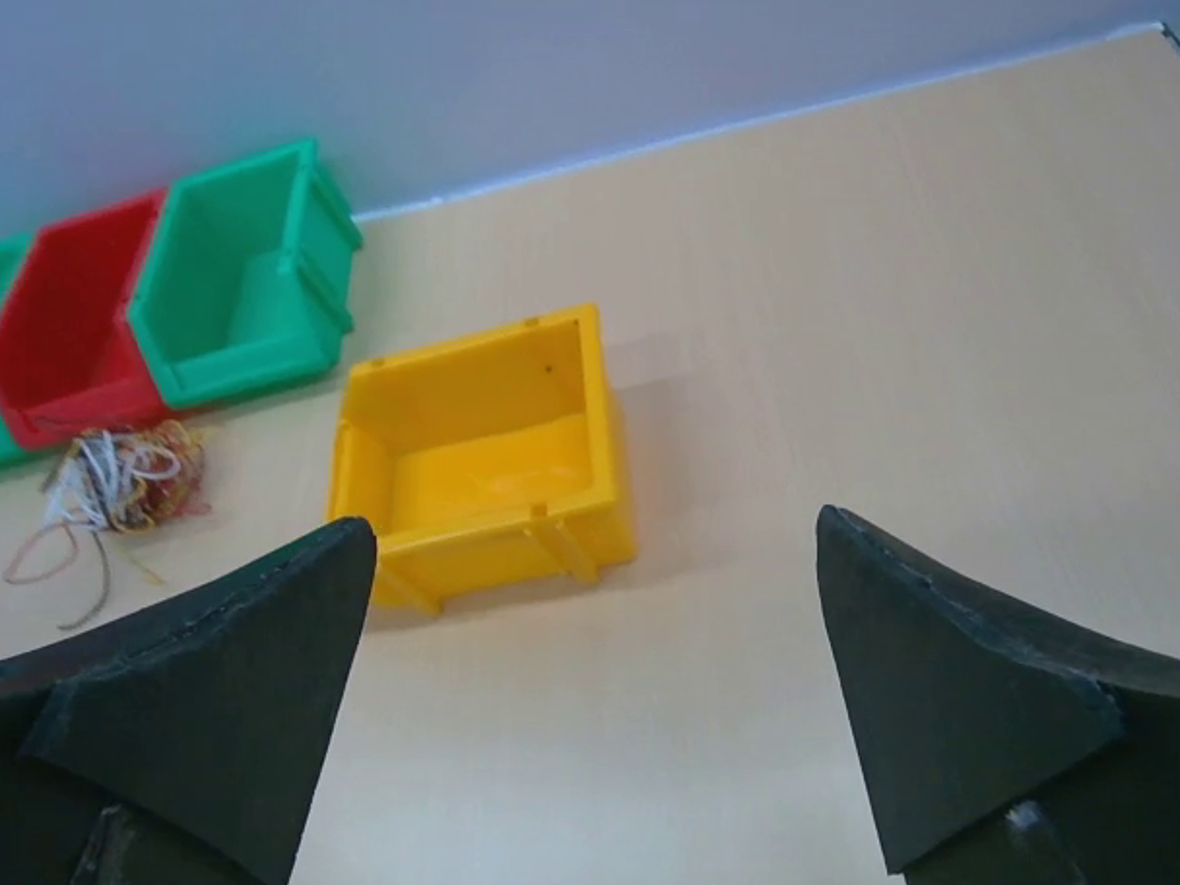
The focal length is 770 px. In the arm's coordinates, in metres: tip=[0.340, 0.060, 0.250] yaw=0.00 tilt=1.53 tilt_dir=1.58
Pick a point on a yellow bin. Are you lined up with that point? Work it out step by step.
Yellow bin: pixel (482, 474)
Going straight down, the gripper lands at: (757, 789)
Gap right in the picture ≈ -0.136 m
Gap up in the picture ≈ 0.176 m
Picture right, in the arm's axes = (cos(yaw), sin(yaw)) = (cos(0.00), sin(0.00)) = (1.000, 0.000)
Picture up, in the arm's axes = (-sin(yaw), cos(yaw)) = (0.000, 1.000)
Move = gap right * picture right + gap up * picture up = -0.136 * (1.000, 0.000) + 0.176 * (0.000, 1.000) = (-0.136, 0.176) m
Goal = tip + move = (0.340, 0.060) + (-0.136, 0.176) = (0.204, 0.236) m
Length of the move = sqrt((-0.136)^2 + 0.176^2) = 0.222 m
Lined up (within 0.02 m)? 0.222 >= 0.02, so no
